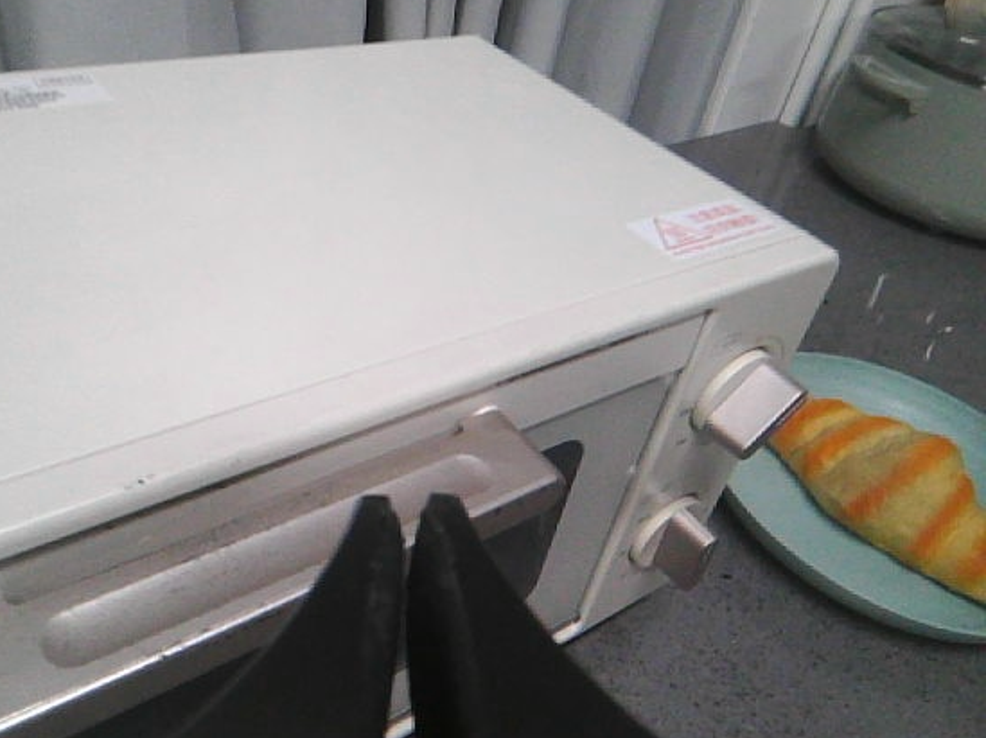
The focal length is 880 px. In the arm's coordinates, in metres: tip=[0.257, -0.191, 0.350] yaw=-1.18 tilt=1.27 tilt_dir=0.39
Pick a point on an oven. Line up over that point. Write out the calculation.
Oven: pixel (196, 257)
Where the gripper would land: (398, 715)
Error right in the picture ≈ -0.055 m
Error up in the picture ≈ 0.123 m
Picture right, in the arm's axes = (cos(yaw), sin(yaw)) = (cos(-1.18), sin(-1.18)) = (0.381, -0.925)
Picture up, in the arm's axes = (-sin(yaw), cos(yaw)) = (0.925, 0.381)
Move = error right × picture right + error up × picture up = -0.055 × (0.381, -0.925) + 0.123 × (0.925, 0.381) = (0.093, 0.098) m
Target = tip + move = (0.257, -0.191) + (0.093, 0.098) = (0.350, -0.093) m
Length of the move = √(0.093² + 0.098²) = 0.135 m
Lined up before the move (within 0.02 m)? 0.135 ≥ 0.02, so no
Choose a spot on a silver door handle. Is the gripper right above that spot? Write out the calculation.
Silver door handle: pixel (252, 589)
Where the gripper would land: (398, 715)
Error right in the picture ≈ -0.029 m
Error up in the picture ≈ 0.032 m
Picture right, in the arm's axes = (cos(yaw), sin(yaw)) = (cos(-1.18), sin(-1.18)) = (0.381, -0.925)
Picture up, in the arm's axes = (-sin(yaw), cos(yaw)) = (0.925, 0.381)
Move = error right × picture right + error up × picture up = -0.029 × (0.381, -0.925) + 0.032 × (0.925, 0.381) = (0.019, 0.039) m
Target = tip + move = (0.257, -0.191) + (0.019, 0.039) = (0.276, -0.152) m
Length of the move = √(0.019² + 0.039²) = 0.043 m
Lined up (within 0.02 m)? 0.043 ≥ 0.02, so no
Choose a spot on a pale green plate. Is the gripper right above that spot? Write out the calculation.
Pale green plate: pixel (807, 534)
Where the gripper would land: (398, 715)
Error right in the picture ≈ 0.210 m
Error up in the picture ≈ 0.213 m
Picture right, in the arm's axes = (cos(yaw), sin(yaw)) = (cos(-1.18), sin(-1.18)) = (0.381, -0.925)
Picture up, in the arm's axes = (-sin(yaw), cos(yaw)) = (0.925, 0.381)
Move = error right × picture right + error up × picture up = 0.210 × (0.381, -0.925) + 0.213 × (0.925, 0.381) = (0.277, -0.113) m
Target = tip + move = (0.257, -0.191) + (0.277, -0.113) = (0.534, -0.304) m
Length of the move = √(0.277² + (-0.113)²) = 0.299 m
Lined up (within 0.02 m)? 0.299 ≥ 0.02, so no
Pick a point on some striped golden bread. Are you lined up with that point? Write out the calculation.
Striped golden bread: pixel (891, 480)
Where the gripper would land: (398, 715)
Error right in the picture ≈ 0.248 m
Error up in the picture ≈ 0.227 m
Picture right, in the arm's axes = (cos(yaw), sin(yaw)) = (cos(-1.18), sin(-1.18)) = (0.381, -0.925)
Picture up, in the arm's axes = (-sin(yaw), cos(yaw)) = (0.925, 0.381)
Move = error right × picture right + error up × picture up = 0.248 × (0.381, -0.925) + 0.227 × (0.925, 0.381) = (0.304, -0.143) m
Target = tip + move = (0.257, -0.191) + (0.304, -0.143) = (0.561, -0.334) m
Length of the move = √(0.304² + (-0.143)²) = 0.336 m
Lined up (within 0.02 m)? 0.336 ≥ 0.02, so no
